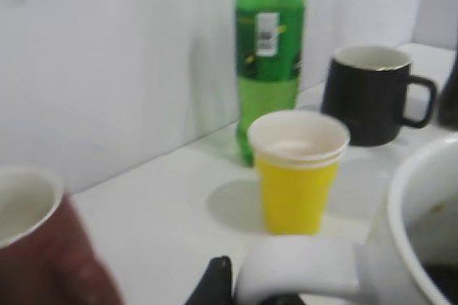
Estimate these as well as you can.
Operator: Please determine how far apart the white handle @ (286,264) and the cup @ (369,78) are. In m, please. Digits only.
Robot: 0.352
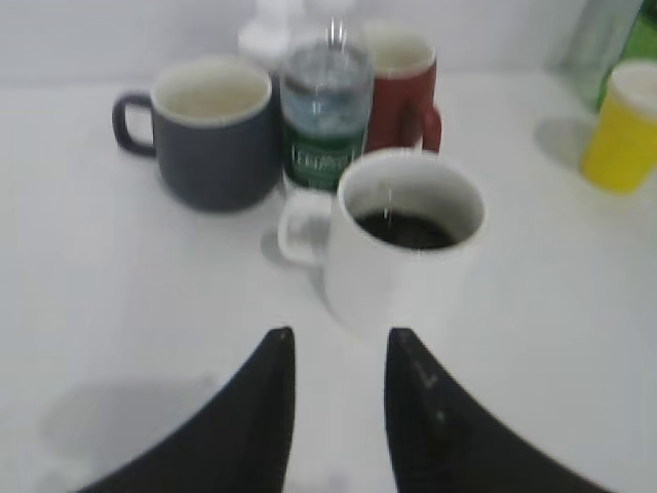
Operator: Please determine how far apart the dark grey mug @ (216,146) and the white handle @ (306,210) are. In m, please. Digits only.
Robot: 0.081
